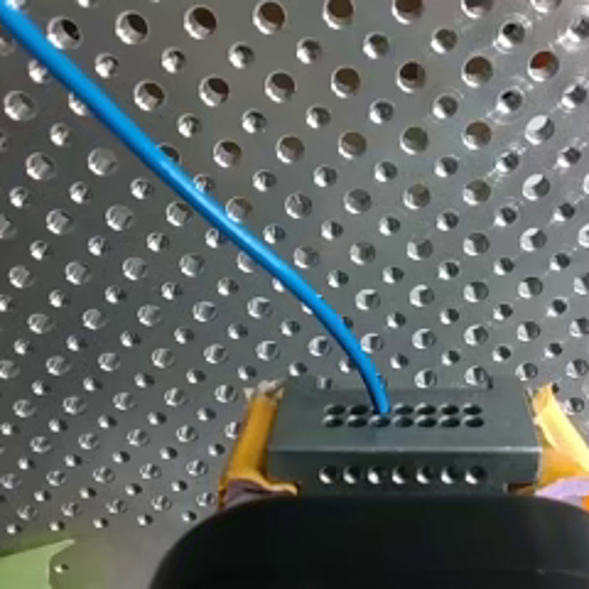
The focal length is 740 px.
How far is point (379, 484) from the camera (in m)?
0.113
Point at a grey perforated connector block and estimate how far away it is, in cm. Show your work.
Position in the image: (452, 445)
Edge pixels: (273, 435), (536, 435)
Size in the image = 536 − 273 = 263 px
Actual size ≈ 4.0 cm
Distance = focal length × actual size ÷ size in the image = 740 × 4.0 ÷ 263 = 11.3 cm
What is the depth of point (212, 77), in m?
0.225
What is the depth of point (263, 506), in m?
0.083
